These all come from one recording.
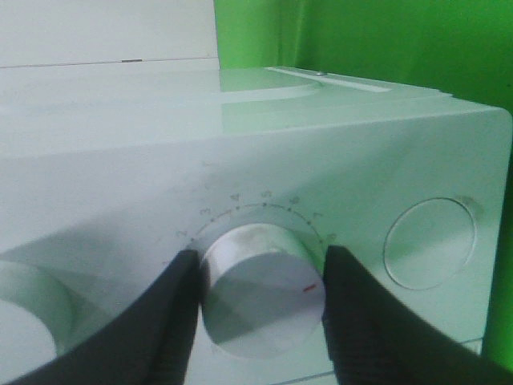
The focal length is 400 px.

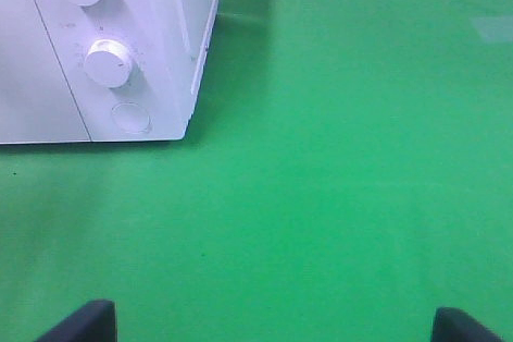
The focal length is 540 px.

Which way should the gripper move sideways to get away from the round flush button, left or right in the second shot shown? Right
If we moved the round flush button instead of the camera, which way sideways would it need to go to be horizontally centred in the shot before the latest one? Left
